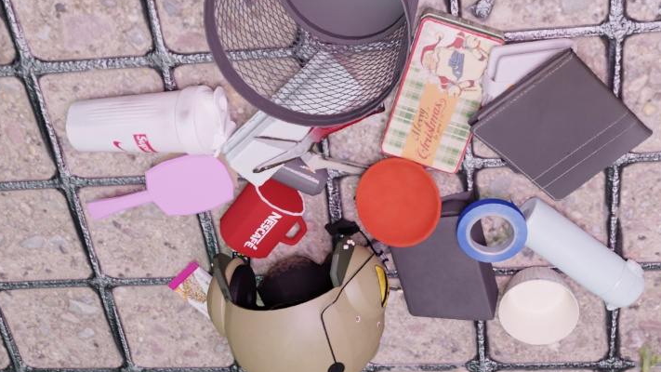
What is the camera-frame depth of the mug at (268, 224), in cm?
122.5
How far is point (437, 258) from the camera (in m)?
1.209
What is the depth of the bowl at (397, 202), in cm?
116.0
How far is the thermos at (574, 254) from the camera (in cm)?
120.6
